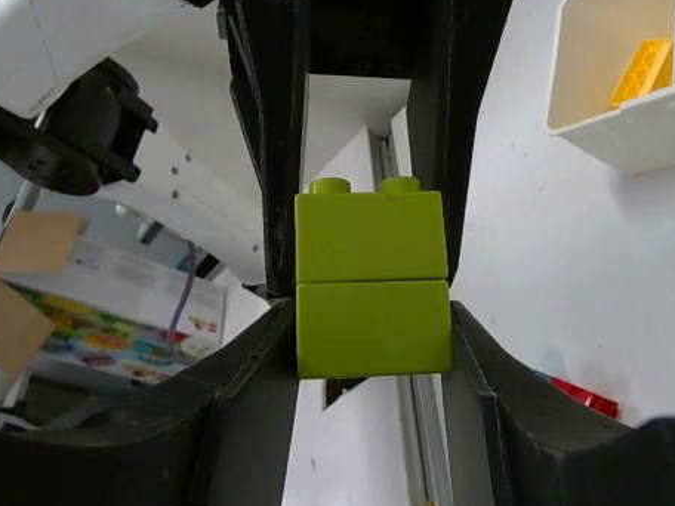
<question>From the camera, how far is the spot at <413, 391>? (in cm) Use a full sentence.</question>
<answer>The camera is separated from the spot at <413, 391> by 57.9 centimetres.</answer>
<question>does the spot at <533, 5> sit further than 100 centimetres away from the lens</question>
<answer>no</answer>
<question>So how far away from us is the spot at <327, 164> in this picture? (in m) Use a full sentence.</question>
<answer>From where the picture was taken, the spot at <327, 164> is about 0.914 metres away.</answer>
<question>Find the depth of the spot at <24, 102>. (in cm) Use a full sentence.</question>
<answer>The z-distance from the camera to the spot at <24, 102> is 37.5 centimetres.</answer>
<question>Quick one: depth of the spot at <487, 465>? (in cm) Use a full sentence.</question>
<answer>The spot at <487, 465> is at a depth of 6.5 centimetres.</answer>
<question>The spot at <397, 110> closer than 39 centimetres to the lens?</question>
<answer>no</answer>
